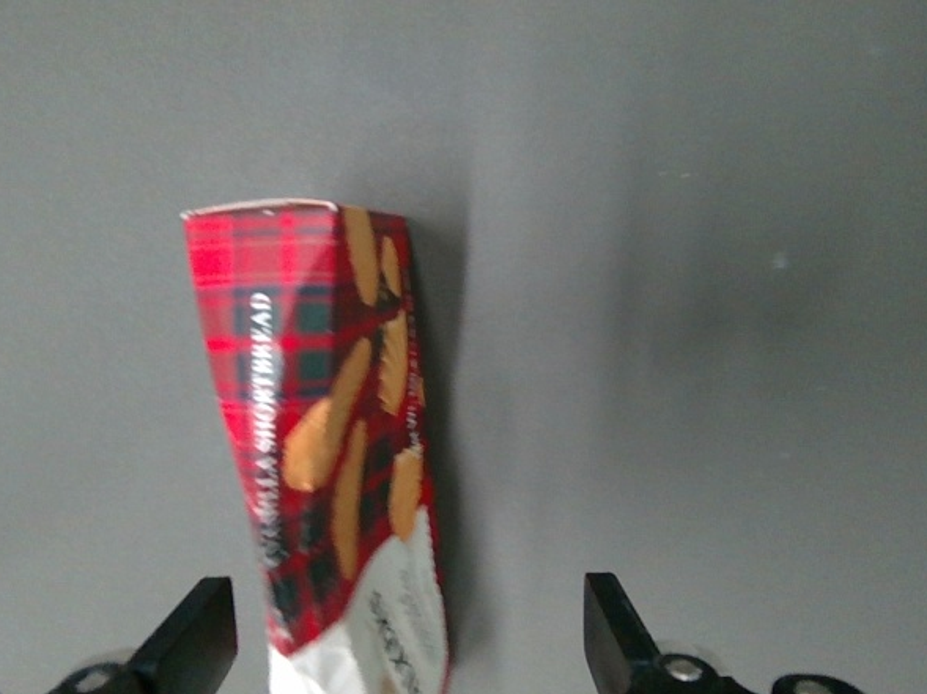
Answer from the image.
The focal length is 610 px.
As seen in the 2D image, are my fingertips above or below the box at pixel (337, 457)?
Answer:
In the 2D image, the fingertips are below the box at pixel (337, 457).
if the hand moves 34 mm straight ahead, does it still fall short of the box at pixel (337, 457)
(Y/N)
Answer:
N
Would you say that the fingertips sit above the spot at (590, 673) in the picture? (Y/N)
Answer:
Y.
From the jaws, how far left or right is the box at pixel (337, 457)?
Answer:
Should be 2.1 cm to the left.
